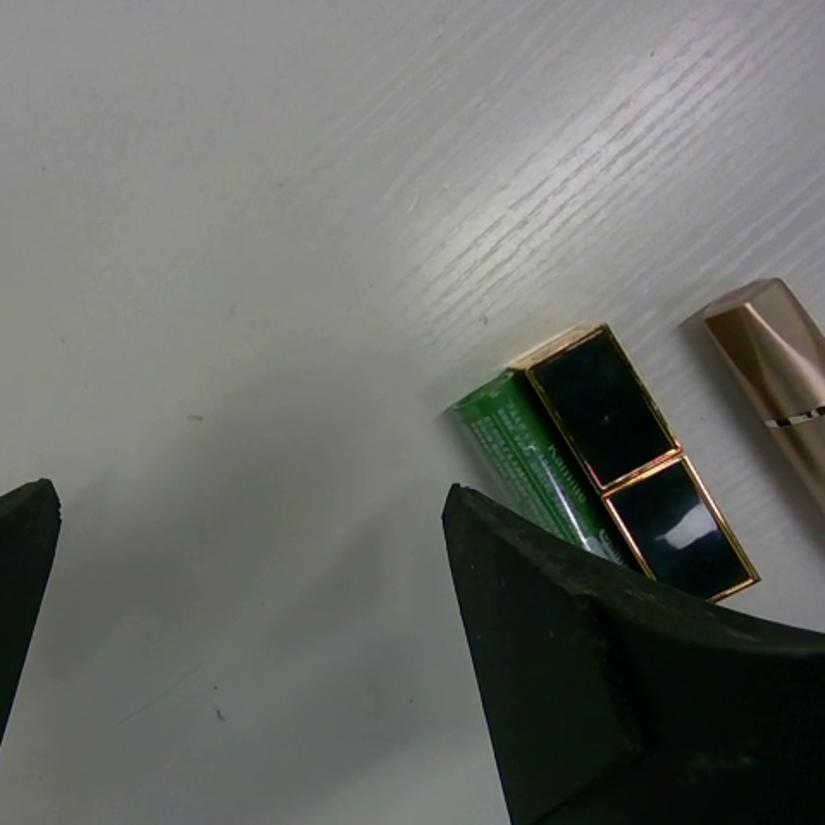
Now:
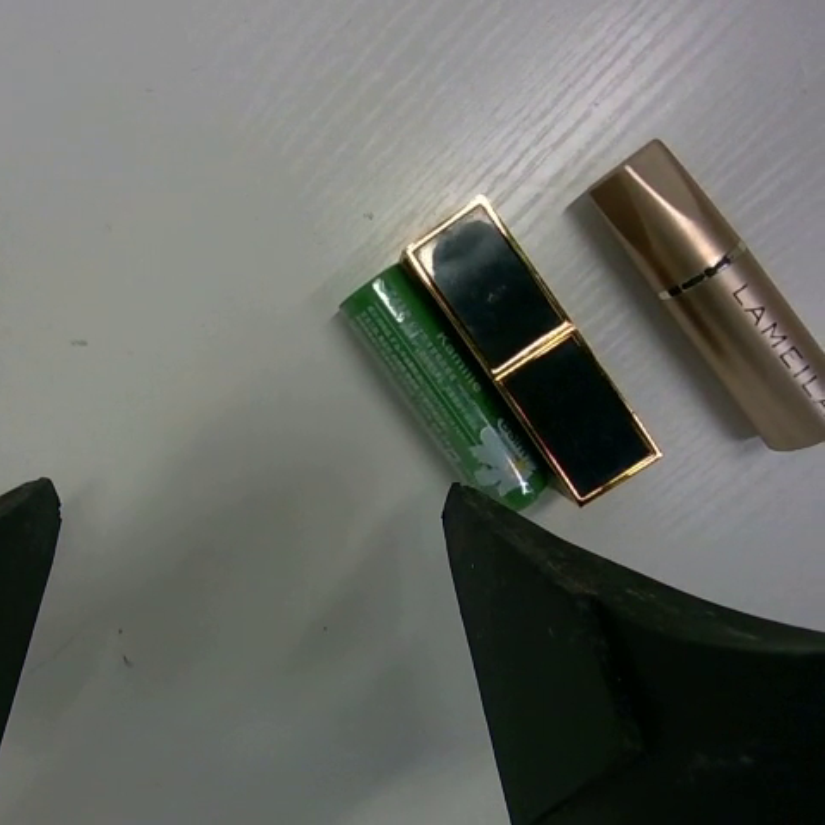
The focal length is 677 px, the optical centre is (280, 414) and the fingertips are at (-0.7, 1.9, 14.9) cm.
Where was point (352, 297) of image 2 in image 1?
[466, 401]
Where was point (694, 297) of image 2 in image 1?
[803, 429]
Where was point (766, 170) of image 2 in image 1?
out of view
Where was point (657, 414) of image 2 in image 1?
[759, 543]
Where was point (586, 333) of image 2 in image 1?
[694, 460]
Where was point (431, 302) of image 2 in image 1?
[546, 417]
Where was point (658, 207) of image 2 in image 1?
[775, 344]
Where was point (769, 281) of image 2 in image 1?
out of view
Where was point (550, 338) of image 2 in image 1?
[658, 462]
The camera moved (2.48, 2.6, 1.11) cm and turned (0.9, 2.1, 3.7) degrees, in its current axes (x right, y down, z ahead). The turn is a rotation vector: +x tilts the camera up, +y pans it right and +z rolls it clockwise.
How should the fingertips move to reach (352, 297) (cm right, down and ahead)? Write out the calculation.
Same point in image 1: (466, 401)
Lens distortion: small
Without the rotation = (466, 401) rotated by (-0.9, -2.1, -3.7) degrees = (439, 401)
Parallax in y = 401 − 297 = 104 px
Pixels from centre = 401 − 414 = -13 px
Depth = (focal length × move down − pixels from centre × move ahead) ÷ parallax = (677 × 2.6 − (-13) × 1.11) ÷ 104 = (1760.2 − (-14.43)) ÷ 104 = 1774.63 ÷ 104 = 17.1 cm
Right of the camera = (x − centre x) × depth ÷ focal length = (352 − 280) × 17.1 ÷ 677 = 1.8 cm
Down from the camera = (y − centre y) × depth ÷ focal length = (297 − 414) × 17.1 ÷ 677 = -3.0 cm
From the fingertips = (right, down, depth) − fingertips = (1.8, -3.0, 17.1) − (-0.7, 1.9, 14.9) = (2.5, -4.9, 2.2) cm
Would closing now pinch that exact spot? no
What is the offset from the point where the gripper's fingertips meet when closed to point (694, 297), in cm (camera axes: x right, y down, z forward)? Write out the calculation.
Same point in image 1: (803, 429)
Lens distortion: small
Without the rotation = (803, 429) rotated by (-0.9, -2.1, -3.7) degrees = (765, 407)
Parallax in y = 407 − 297 = 110 px
Pixels from centre = 407 − 414 = -7 px
Depth = (focal length × move down − pixels from centre × move ahead) ÷ parallax = (677 × 2.6 − (-7) × 1.11) ÷ 110 = (1760.2 − (-7.77)) ÷ 110 = 1767.97 ÷ 110 = 16.1 cm
Right of the camera ≈ 10.0 cm
Down from the camera ≈ -2.8 cm
From the fingertips = (right, down, depth) − fingertips = (10.0, -2.8, 16.1) − (-0.7, 1.9, 14.9) = (10.7, -4.7, 1.2) cm
Would closing now pinch that exact spot? no
